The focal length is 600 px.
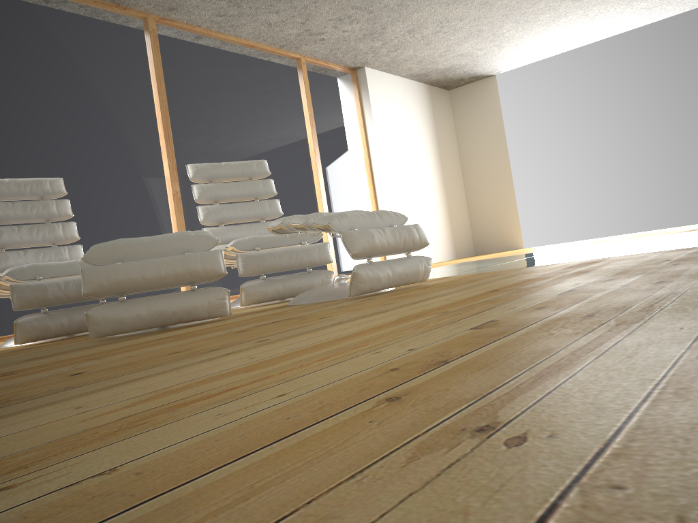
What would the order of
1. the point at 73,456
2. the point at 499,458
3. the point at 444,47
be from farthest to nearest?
the point at 444,47
the point at 73,456
the point at 499,458

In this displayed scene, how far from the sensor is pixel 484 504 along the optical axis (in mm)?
362

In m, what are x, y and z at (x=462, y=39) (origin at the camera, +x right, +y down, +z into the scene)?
(1.27, -2.28, 6.75)

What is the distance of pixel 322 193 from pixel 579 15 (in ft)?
11.1

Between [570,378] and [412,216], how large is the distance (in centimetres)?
696

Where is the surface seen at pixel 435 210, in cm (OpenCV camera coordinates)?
(115, -44, 803)

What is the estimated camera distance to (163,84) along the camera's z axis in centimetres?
500

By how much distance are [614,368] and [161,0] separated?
496 cm

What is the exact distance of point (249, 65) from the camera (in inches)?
231

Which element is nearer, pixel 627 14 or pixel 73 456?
pixel 73 456

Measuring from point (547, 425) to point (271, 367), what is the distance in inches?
24.3

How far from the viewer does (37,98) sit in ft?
13.7

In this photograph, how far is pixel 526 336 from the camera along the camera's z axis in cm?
95

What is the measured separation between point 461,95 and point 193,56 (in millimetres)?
4564

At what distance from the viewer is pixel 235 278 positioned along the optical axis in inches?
210

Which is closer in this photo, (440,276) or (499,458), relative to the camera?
(499,458)

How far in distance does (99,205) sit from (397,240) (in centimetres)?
264

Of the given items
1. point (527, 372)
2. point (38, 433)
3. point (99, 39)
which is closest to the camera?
point (527, 372)

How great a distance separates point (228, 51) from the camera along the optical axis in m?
5.66

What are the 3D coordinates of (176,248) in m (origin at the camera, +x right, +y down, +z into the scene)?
(-0.74, 0.02, 2.59)

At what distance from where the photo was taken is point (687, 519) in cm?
31

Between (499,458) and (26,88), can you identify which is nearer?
(499,458)

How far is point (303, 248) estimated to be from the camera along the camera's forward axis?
3396 mm
